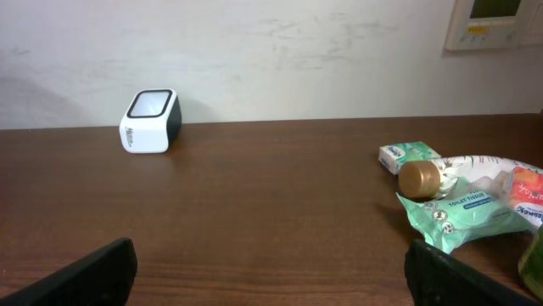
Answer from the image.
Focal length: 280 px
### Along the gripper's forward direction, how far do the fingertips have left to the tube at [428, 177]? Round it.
Approximately 22 centimeters.

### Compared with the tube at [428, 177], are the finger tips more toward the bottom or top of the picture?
The finger tips are nearer the bottom of the picture than the tube at [428, 177].

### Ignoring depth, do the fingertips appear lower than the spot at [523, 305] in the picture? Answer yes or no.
No.

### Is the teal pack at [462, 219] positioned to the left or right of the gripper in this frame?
My answer: right.

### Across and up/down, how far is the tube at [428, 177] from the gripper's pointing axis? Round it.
In the end effector's frame, pointing the fingers straight at the tube at [428, 177] calls for a shift of 19 centimeters to the right and 10 centimeters down.

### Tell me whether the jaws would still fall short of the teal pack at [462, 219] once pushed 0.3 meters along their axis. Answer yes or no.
no

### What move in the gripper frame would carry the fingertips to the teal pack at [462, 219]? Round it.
The gripper should go 20 centimeters to the right, 11 centimeters down and 15 centimeters forward.

